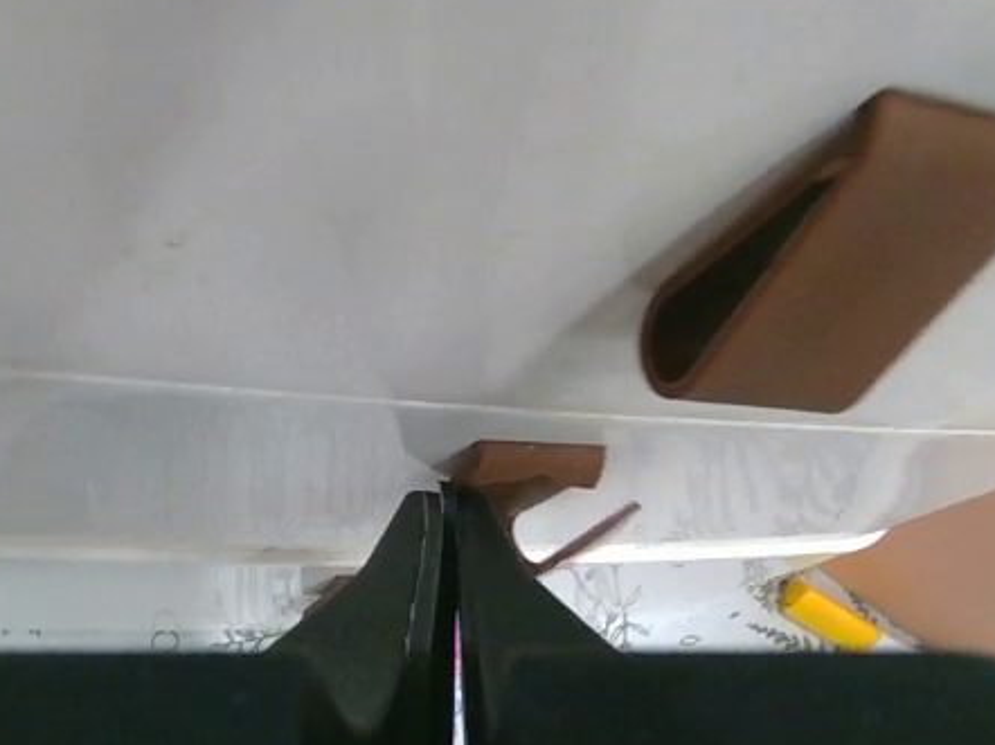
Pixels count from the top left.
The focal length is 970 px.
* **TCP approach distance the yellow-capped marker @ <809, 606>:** 0.06 metres
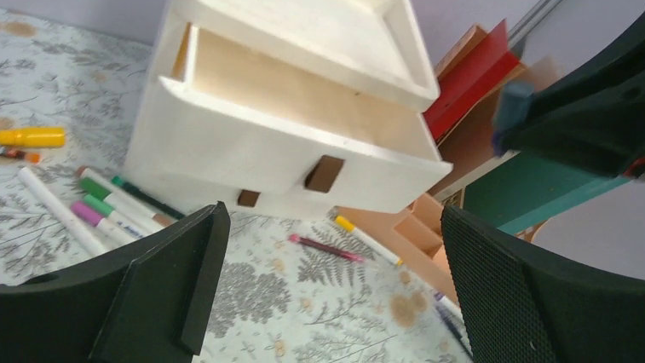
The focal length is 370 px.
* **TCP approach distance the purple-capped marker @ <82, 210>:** 0.11 metres
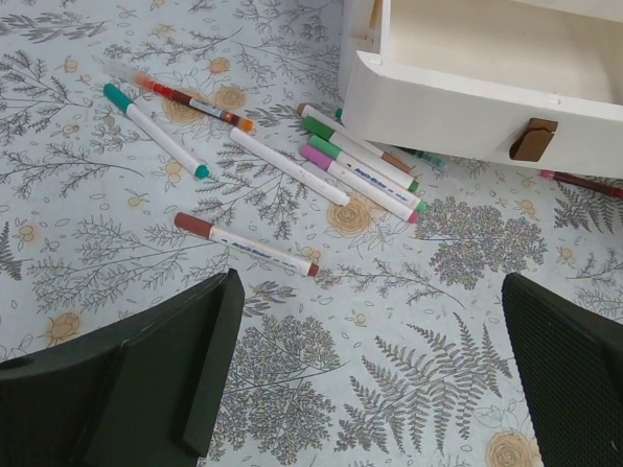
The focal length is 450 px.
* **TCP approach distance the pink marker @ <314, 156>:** 0.23 metres
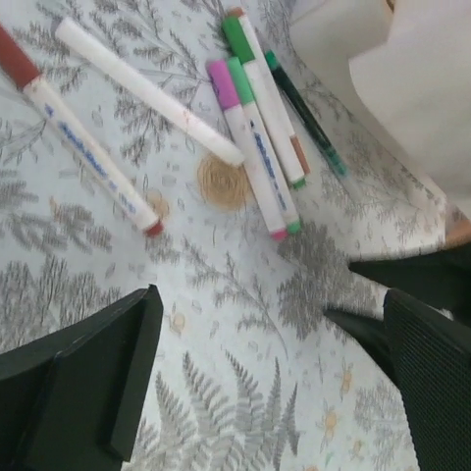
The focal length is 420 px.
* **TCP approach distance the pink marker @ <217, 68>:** 0.17 metres
